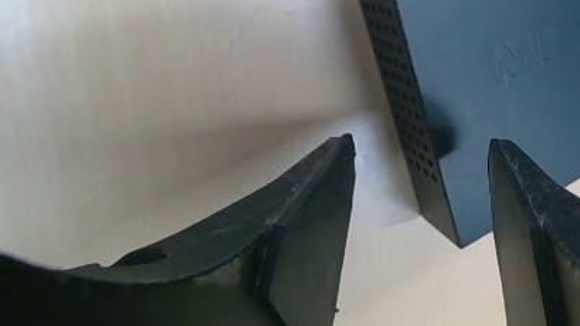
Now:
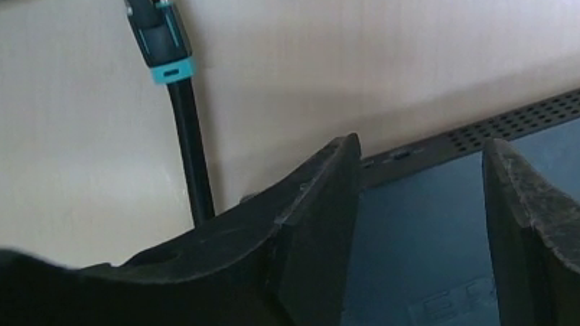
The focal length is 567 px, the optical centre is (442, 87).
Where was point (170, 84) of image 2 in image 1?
out of view
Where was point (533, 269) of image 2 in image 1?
on the gripper
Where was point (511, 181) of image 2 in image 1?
on the gripper
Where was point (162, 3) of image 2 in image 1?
out of view
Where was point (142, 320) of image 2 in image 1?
on the gripper
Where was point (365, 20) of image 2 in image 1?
out of view
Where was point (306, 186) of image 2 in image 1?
on the gripper
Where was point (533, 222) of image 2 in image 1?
on the gripper
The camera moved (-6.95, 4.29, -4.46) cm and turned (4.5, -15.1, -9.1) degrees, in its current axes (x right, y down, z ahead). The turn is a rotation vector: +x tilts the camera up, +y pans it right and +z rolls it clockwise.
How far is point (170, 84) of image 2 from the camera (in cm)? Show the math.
Match in image 1: out of view, so can't triangulate
Depth by eye ≈ 16.1 cm
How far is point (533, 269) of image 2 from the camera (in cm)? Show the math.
Match in image 1: it moves with the camera, so can't triangulate
Depth by eye ≈ 7.1 cm
